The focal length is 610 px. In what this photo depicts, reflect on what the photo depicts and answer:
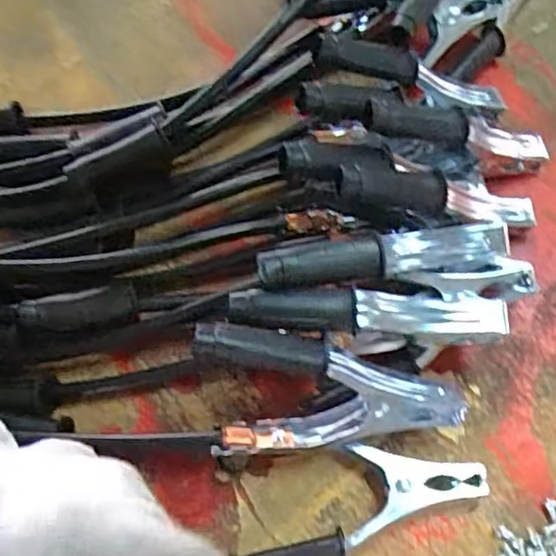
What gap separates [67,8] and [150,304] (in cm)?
26.1

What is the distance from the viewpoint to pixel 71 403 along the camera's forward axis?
0.368 m

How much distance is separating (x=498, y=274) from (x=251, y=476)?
0.181 m

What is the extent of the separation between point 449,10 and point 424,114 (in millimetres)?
108

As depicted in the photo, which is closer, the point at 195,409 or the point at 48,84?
the point at 195,409

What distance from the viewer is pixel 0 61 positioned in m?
0.472

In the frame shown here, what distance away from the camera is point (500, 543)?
312 mm

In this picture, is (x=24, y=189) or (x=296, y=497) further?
(x=24, y=189)

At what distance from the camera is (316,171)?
332 millimetres

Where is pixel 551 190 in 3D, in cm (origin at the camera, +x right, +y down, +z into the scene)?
(18.6, -5.9, 39.8)

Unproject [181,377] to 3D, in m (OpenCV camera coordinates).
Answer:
(-0.055, 0.059, 0.370)

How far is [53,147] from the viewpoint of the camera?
0.414 meters

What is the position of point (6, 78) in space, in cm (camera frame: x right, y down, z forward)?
(-18.3, -13.6, 46.9)

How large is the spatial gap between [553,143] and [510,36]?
9.2 centimetres

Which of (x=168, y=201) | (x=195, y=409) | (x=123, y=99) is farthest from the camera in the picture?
(x=123, y=99)

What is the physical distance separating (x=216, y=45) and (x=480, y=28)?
0.187 meters

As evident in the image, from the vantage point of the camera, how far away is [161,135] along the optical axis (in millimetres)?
394

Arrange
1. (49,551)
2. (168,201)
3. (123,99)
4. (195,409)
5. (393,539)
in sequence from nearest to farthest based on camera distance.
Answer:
(49,551)
(393,539)
(195,409)
(168,201)
(123,99)

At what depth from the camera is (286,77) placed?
1.389 feet

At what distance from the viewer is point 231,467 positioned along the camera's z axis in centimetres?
34.7

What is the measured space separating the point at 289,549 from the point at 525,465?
14.1 cm

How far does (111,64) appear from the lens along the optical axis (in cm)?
47.5
